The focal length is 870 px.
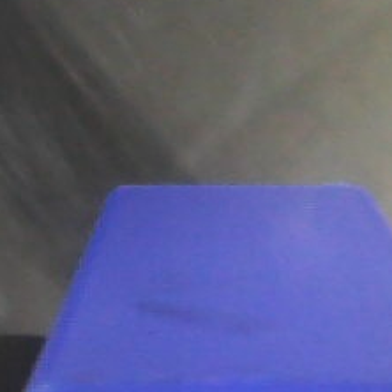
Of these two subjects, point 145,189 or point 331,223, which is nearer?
point 331,223

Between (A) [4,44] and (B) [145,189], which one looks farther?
(A) [4,44]

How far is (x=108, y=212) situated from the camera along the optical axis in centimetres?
12.6

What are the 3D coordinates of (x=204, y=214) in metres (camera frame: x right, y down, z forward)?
(0.001, 0.003, 0.122)

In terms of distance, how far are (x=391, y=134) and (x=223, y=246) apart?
15.2 centimetres

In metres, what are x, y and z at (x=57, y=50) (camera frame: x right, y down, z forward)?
(-0.039, -0.041, 0.247)

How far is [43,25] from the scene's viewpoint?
0.248 metres

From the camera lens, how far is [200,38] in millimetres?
251

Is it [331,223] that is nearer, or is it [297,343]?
[297,343]

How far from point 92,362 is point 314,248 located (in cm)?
3.8

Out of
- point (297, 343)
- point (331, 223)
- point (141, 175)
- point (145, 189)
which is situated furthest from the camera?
point (141, 175)

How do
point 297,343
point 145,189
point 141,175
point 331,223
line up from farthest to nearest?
point 141,175 → point 145,189 → point 331,223 → point 297,343

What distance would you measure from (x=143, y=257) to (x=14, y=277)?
0.463 feet

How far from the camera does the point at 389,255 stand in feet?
0.351

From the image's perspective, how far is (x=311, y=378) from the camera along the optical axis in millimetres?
79

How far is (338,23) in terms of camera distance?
0.253m

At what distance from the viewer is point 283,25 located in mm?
252

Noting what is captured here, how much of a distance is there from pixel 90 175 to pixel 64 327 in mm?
156

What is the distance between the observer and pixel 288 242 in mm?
110

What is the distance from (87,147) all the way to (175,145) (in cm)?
2.5

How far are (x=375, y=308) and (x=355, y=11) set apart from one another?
177mm

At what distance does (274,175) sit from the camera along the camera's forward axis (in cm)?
24.7

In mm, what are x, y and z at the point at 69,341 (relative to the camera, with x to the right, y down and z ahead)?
(-12, 14, 86)
